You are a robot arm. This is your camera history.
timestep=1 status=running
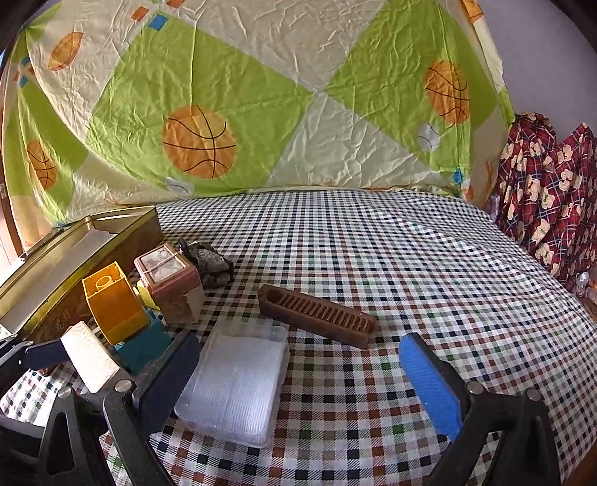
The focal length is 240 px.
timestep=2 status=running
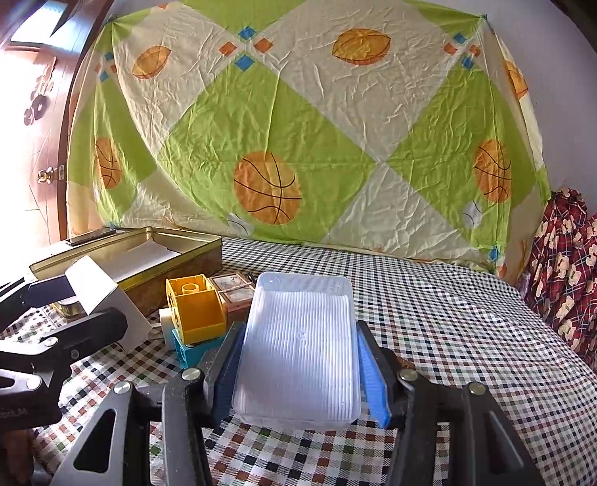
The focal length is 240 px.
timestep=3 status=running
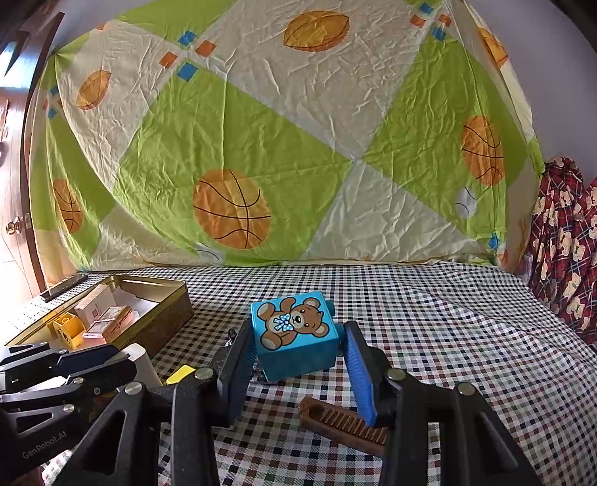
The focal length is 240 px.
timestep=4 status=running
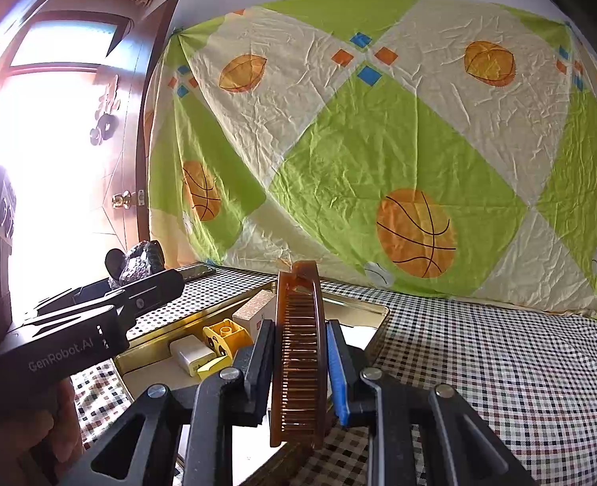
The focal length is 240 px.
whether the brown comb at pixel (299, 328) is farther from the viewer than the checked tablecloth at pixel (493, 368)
No

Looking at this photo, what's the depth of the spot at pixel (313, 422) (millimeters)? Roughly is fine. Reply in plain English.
In camera coordinates, the spot at pixel (313, 422) has a depth of 85 millimeters.

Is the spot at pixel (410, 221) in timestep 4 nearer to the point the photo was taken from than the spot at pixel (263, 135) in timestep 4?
Yes

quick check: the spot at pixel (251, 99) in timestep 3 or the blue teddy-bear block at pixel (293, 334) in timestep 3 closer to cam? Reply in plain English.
Of the spot at pixel (251, 99) in timestep 3 and the blue teddy-bear block at pixel (293, 334) in timestep 3, the lower depth value goes to the blue teddy-bear block at pixel (293, 334) in timestep 3.

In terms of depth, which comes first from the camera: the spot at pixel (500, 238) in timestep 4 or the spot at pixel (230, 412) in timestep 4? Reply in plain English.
Between the spot at pixel (500, 238) in timestep 4 and the spot at pixel (230, 412) in timestep 4, the one that comes first in depth is the spot at pixel (230, 412) in timestep 4.

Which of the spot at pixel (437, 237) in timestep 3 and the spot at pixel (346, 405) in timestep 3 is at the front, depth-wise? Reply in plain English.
In the depth comparison of the spot at pixel (437, 237) in timestep 3 and the spot at pixel (346, 405) in timestep 3, the closer one is the spot at pixel (346, 405) in timestep 3.

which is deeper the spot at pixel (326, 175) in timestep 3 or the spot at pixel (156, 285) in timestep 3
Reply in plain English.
When the spot at pixel (326, 175) in timestep 3 and the spot at pixel (156, 285) in timestep 3 are compared by camera distance, the farther is the spot at pixel (326, 175) in timestep 3.

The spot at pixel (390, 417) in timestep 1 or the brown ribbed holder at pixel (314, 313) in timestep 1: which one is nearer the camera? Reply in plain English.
Of the spot at pixel (390, 417) in timestep 1 and the brown ribbed holder at pixel (314, 313) in timestep 1, the one in front from the camera's view is the spot at pixel (390, 417) in timestep 1.

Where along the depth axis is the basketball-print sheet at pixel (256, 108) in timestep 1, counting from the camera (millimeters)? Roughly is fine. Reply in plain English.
The camera sees the basketball-print sheet at pixel (256, 108) in timestep 1 at a depth of 412 millimeters.

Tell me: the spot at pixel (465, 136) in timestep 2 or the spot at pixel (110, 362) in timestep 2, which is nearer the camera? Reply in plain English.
In the comparison between the spot at pixel (465, 136) in timestep 2 and the spot at pixel (110, 362) in timestep 2, the closer to the camera is the spot at pixel (110, 362) in timestep 2.

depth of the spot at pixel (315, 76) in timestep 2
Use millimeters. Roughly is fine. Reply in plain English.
From the lens, the spot at pixel (315, 76) in timestep 2 is about 451 millimeters away.

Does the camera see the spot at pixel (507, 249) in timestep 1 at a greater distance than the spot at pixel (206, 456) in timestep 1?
Yes

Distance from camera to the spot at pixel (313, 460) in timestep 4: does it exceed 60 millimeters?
Yes

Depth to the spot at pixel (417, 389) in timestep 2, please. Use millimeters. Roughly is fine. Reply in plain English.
The camera is separated from the spot at pixel (417, 389) in timestep 2 by 61 millimeters.

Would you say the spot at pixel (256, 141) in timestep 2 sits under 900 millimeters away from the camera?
Yes

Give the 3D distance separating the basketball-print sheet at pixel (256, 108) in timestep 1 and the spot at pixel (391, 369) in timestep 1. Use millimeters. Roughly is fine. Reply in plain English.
The segment joining the basketball-print sheet at pixel (256, 108) in timestep 1 and the spot at pixel (391, 369) in timestep 1 has a length of 459 millimeters.

